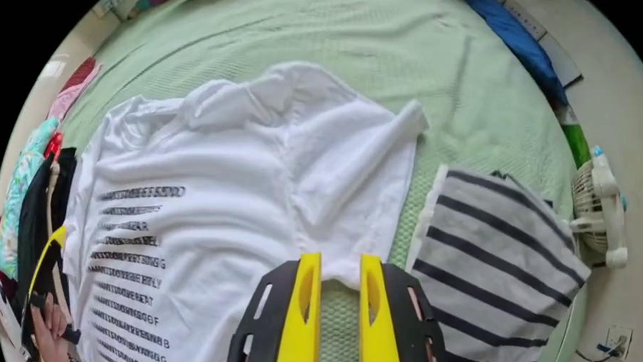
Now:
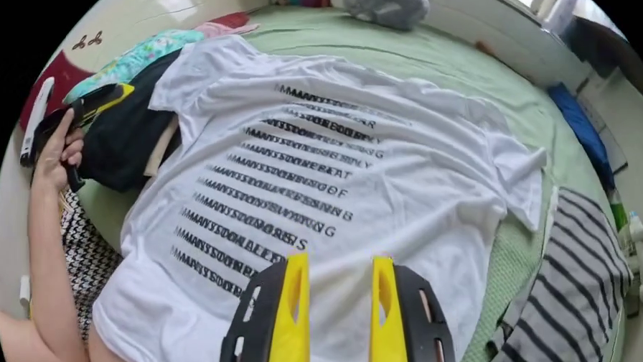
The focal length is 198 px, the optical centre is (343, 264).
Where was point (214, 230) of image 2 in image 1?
[119, 361]
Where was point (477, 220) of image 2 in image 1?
hidden
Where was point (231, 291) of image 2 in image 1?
out of view
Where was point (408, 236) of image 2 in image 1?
[207, 348]
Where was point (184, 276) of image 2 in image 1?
out of view
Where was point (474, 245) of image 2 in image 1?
hidden
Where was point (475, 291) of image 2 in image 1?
out of view
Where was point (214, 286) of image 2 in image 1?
out of view
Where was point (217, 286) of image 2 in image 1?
out of view
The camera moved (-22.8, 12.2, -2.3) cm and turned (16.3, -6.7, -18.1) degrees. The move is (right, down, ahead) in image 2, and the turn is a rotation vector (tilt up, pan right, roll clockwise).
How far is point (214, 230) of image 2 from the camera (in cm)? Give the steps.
Match in image 1: (119, 361)
Lens distortion: too large to triangulate
Estimated depth ≈ 19.5 cm
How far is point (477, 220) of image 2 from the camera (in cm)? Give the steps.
Match in image 1: hidden, so can't triangulate
Estimated depth ≈ 21.0 cm
